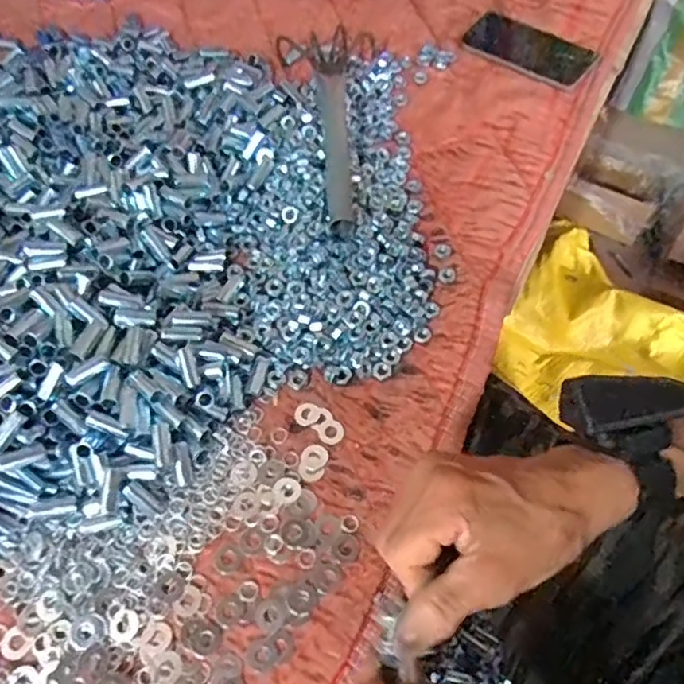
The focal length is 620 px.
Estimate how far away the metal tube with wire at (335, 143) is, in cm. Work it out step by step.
Edge pixels: (312, 33), (346, 235)
True size ≈ 21.8 cm
Size in the image = sqrt((346 - 312)^2 + (235 - 33)^2) = 205 px
Depth = focal length * true size / size in the image = 620 * 21.8 / 205 = 65.9 cm
